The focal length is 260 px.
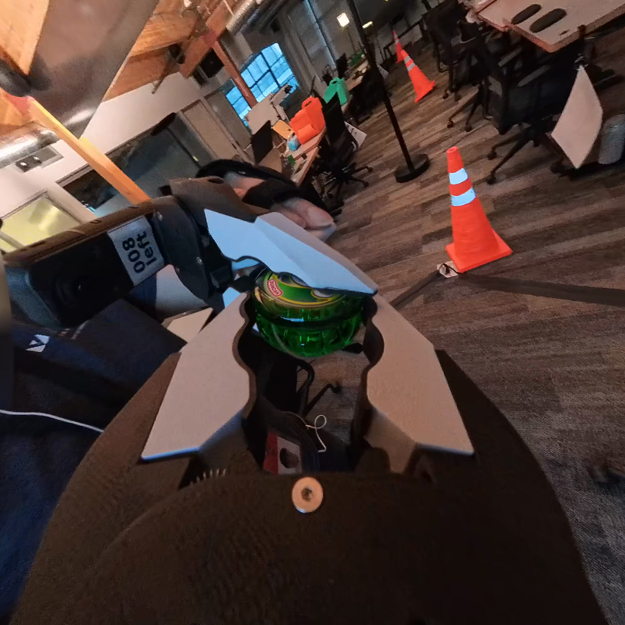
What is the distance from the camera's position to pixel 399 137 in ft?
8.655

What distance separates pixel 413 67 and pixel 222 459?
580.5cm

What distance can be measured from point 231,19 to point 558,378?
7.427 m

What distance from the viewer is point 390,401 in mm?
73

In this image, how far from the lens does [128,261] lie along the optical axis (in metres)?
0.170

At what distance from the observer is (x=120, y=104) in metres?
4.971

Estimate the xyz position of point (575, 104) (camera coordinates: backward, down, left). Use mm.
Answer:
(-1364, -1081, -1366)

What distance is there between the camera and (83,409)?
0.898 feet

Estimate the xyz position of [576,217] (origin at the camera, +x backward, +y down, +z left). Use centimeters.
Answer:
(-148.3, -53.5, -149.6)

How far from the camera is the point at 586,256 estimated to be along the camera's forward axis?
1323mm

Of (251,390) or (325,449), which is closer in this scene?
(251,390)

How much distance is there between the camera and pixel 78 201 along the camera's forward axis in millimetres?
4370

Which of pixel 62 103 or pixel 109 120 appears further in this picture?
pixel 109 120

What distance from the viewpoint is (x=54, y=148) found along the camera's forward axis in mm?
4183

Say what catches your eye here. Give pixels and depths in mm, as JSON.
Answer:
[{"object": "yoyo", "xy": [304, 324], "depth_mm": 119}]

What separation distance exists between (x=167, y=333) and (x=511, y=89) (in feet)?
7.651

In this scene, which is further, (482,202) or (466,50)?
(466,50)

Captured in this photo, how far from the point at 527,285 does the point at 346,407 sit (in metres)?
1.180
